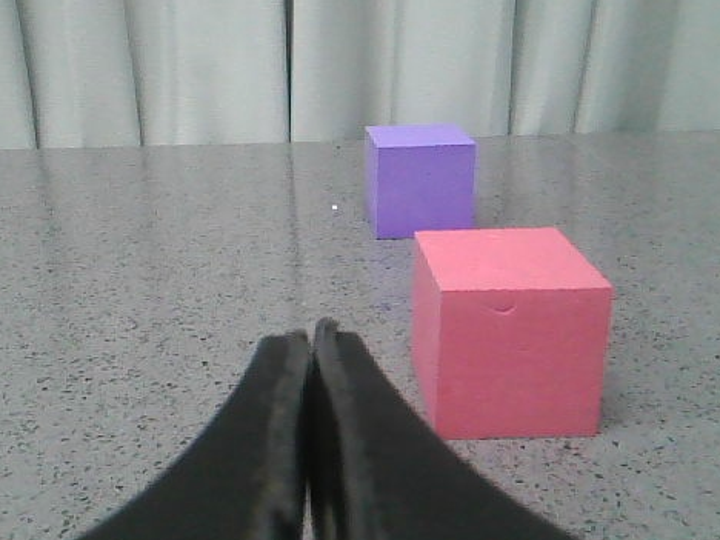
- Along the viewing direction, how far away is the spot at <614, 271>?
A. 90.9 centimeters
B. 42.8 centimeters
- B
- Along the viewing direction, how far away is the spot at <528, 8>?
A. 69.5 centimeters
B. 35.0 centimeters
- A
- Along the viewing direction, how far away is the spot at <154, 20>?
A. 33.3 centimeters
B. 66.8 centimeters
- B
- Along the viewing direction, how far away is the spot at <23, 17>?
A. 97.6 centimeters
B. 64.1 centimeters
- B
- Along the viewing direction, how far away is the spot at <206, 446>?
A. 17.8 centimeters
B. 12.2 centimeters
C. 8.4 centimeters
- C
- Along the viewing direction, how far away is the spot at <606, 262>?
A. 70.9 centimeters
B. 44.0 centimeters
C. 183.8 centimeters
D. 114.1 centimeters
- B
